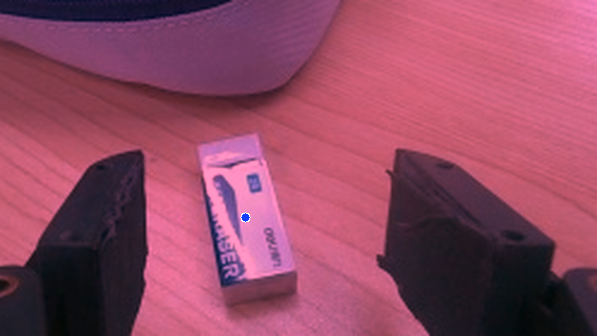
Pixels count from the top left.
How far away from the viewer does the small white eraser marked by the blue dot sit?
12.8 centimeters
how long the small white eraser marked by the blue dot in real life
4.3 centimeters
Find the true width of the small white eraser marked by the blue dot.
1.7 centimeters
